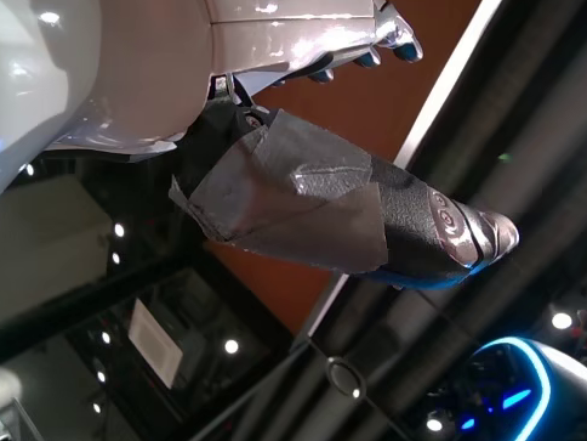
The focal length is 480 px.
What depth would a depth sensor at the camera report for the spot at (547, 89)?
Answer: Approximately 2.34 metres.
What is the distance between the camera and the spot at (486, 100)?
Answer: Estimated at 2.57 metres.
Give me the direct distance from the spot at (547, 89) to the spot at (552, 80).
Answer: About 0.05 metres apart.
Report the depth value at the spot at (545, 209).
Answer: Roughly 2.52 metres.
